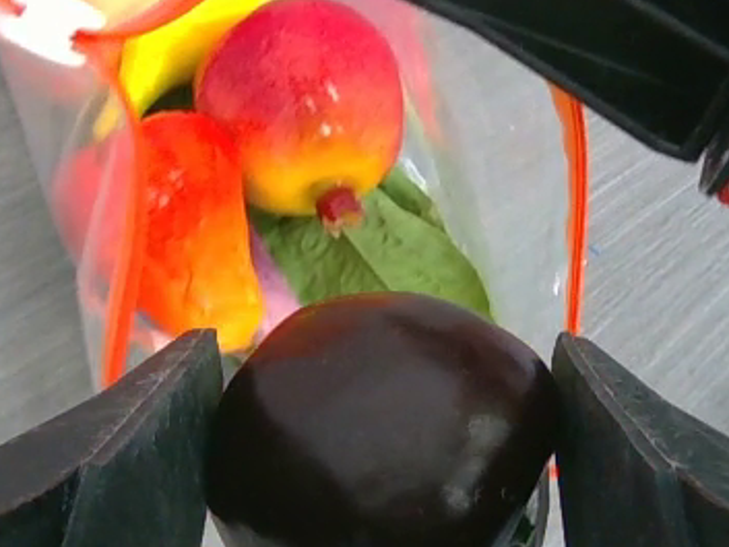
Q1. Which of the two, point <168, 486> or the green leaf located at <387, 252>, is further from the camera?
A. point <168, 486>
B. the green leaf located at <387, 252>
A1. B.

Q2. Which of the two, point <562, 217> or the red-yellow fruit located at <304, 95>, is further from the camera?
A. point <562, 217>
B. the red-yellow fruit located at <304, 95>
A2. A.

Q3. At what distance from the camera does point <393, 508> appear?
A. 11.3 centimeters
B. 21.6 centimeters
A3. A.

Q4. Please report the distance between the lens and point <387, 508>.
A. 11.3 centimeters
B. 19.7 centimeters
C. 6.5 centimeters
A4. A.

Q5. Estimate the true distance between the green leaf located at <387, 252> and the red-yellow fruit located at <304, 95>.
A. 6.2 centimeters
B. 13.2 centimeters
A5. A.

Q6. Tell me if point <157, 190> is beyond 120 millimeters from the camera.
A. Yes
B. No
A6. A.

